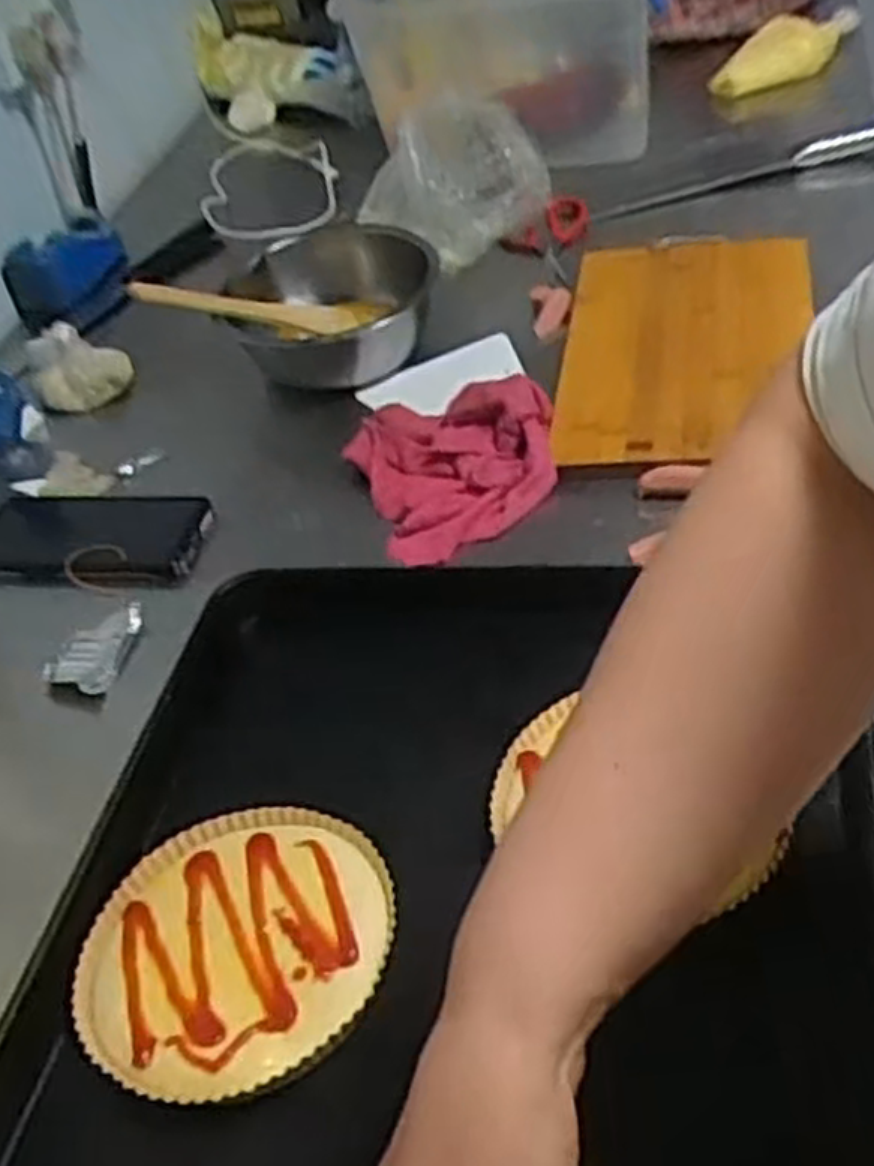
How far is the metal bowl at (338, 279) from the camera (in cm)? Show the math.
Endpoints: (230, 284), (434, 284)
Physical size ≈ 16.9 cm
Apparent size = 434 − 230 = 204 px
Focal length ≈ 1140 px
Distance = focal length × physical size / apparent size = 1140 × 16.9 / 204 = 94.4 cm
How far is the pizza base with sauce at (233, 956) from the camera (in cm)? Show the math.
Endpoints: (78, 956), (387, 956)
Physical size ≈ 14.6 cm
Apparent size = 387 − 78 = 309 px
Distance = focal length × physical size / apparent size = 1140 × 14.6 / 309 = 53.9 cm
